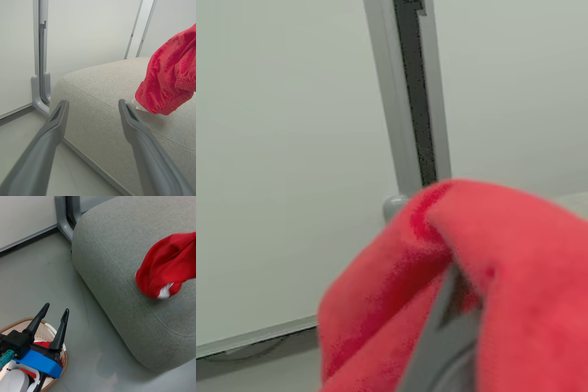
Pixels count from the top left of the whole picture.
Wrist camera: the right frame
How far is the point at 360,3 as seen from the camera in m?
0.669

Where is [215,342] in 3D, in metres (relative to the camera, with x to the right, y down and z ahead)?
(-0.238, 0.202, 0.859)

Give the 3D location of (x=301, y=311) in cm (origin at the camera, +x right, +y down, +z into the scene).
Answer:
(-12.5, 16.2, 85.7)

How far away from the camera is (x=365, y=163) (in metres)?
0.766

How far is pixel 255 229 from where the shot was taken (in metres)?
0.784

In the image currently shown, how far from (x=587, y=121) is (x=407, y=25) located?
0.913 ft

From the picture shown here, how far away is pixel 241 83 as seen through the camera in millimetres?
693

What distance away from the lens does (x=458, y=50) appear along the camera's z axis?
2.325ft

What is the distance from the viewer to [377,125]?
741 millimetres

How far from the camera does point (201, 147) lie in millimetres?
722

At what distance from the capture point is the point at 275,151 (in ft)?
2.422

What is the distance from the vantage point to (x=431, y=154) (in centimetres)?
78.1

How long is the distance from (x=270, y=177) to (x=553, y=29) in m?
0.392

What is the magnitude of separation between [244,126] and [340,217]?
0.545 feet

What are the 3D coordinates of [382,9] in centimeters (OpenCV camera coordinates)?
(-1.0, -21.0, 67.6)
